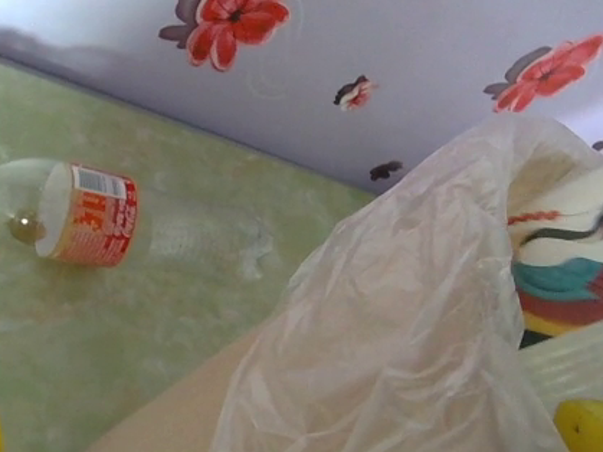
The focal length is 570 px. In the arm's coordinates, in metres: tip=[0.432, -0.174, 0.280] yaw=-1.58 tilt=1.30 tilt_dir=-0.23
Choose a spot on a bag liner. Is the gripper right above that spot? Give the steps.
Bag liner: at (410, 360)
Going straight down, the gripper lands at: (272, 392)
Offset right in the image ≈ 0.008 m
Offset up in the image ≈ -0.001 m
Image right, in the arm's axes = (cos(yaw), sin(yaw)) = (cos(-1.58), sin(-1.58)) = (-0.009, -1.000)
Image up, in the arm's axes = (-sin(yaw), cos(yaw)) = (1.000, -0.009)
Move = offset right × image right + offset up × image up = 0.008 × (-0.009, -1.000) + (-0.001) × (1.000, -0.009) = (-0.001, -0.008) m
Target = tip + move = (0.432, -0.174) + (-0.001, -0.008) = (0.431, -0.182) m
Distance to move = √((-0.001)² + (-0.008)²) = 0.008 m
Lined up (within 0.02 m)? 0.008 < 0.02, so yes
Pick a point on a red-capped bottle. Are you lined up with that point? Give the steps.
Red-capped bottle: at (43, 212)
Going straight down, the gripper lands at: (272, 392)
Offset right in the image ≈ -0.007 m
Offset up in the image ≈ 0.190 m
Image right, in the arm's axes = (cos(yaw), sin(yaw)) = (cos(-1.58), sin(-1.58)) = (-0.009, -1.000)
Image up, in the arm's axes = (-sin(yaw), cos(yaw)) = (1.000, -0.009)
Move = offset right × image right + offset up × image up = -0.007 × (-0.009, -1.000) + 0.190 × (1.000, -0.009) = (0.190, 0.005) m
Target = tip + move = (0.432, -0.174) + (0.190, 0.005) = (0.622, -0.169) m
Distance to move = √(0.190² + 0.005²) = 0.190 m
Lined up (within 0.02 m)? 0.190 ≥ 0.02, so no
